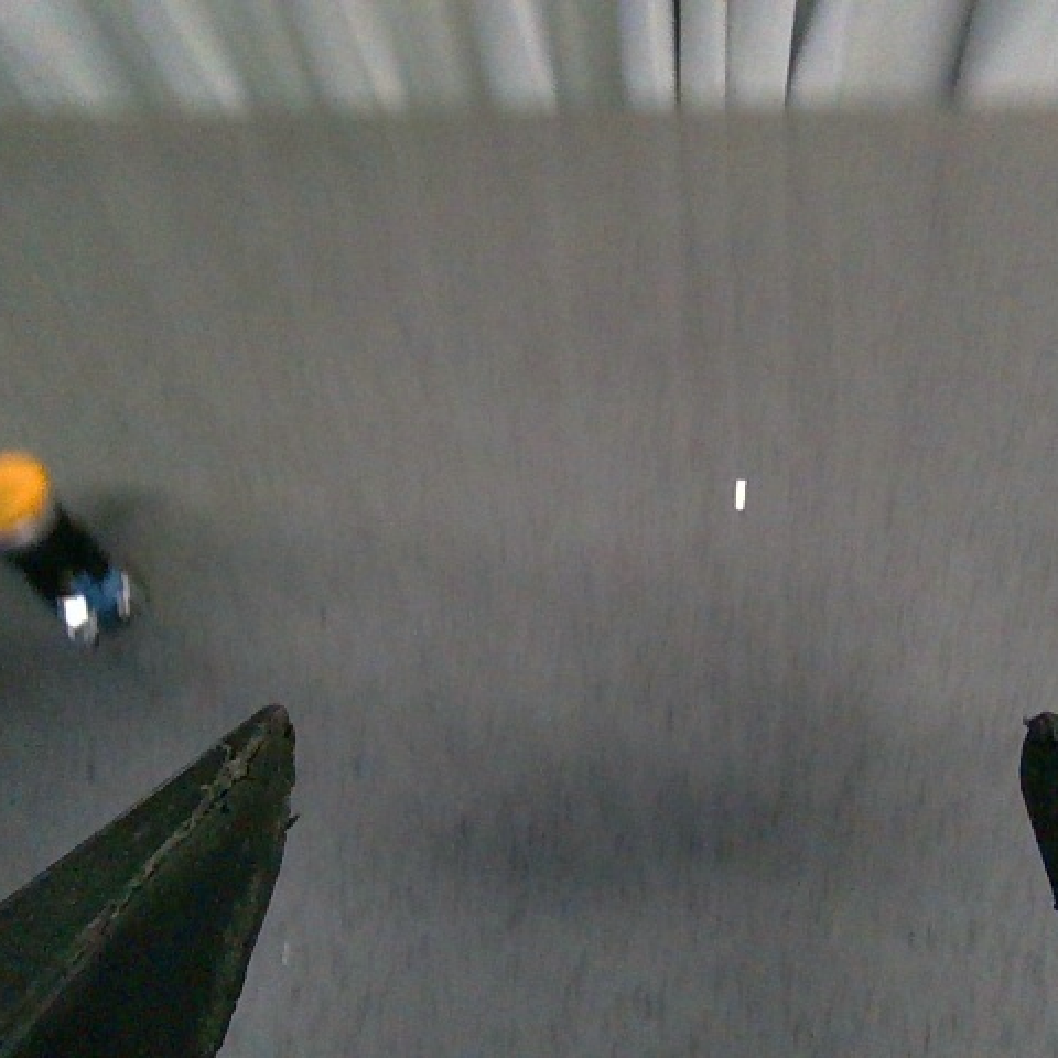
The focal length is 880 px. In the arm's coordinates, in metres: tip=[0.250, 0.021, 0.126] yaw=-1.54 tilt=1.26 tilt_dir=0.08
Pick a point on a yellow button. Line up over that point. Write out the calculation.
Yellow button: at (1, 494)
Where the gripper would land: below the image
Offset right in the image: about -0.240 m
Offset up in the image: about 0.173 m
Image right, in the arm's axes = (cos(yaw), sin(yaw)) = (cos(-1.54), sin(-1.54)) = (0.031, -1.000)
Image up, in the arm's axes = (-sin(yaw), cos(yaw)) = (1.000, 0.031)
Move = offset right * image right + offset up * image up = -0.240 * (0.031, -1.000) + 0.173 * (1.000, 0.031) = (0.166, 0.245) m
New position = tip + move = (0.250, 0.021) + (0.166, 0.245) = (0.416, 0.266) m
Length of the move = sqrt(0.166^2 + 0.245^2) = 0.296 m
Already lined up (within 0.02 m)? 0.296 >= 0.02, so no
